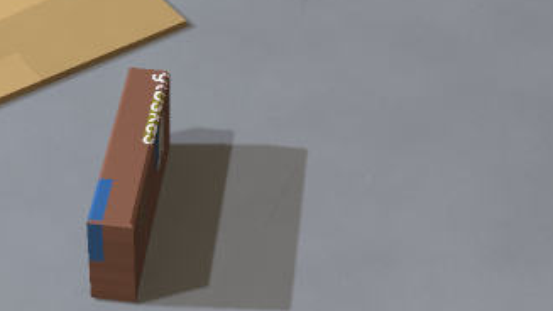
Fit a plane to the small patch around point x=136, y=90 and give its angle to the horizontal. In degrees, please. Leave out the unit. 1
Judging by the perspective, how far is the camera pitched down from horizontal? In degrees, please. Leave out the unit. 43
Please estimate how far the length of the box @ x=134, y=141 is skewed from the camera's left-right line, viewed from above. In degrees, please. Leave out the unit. 85
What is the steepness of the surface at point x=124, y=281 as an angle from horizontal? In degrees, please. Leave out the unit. 90
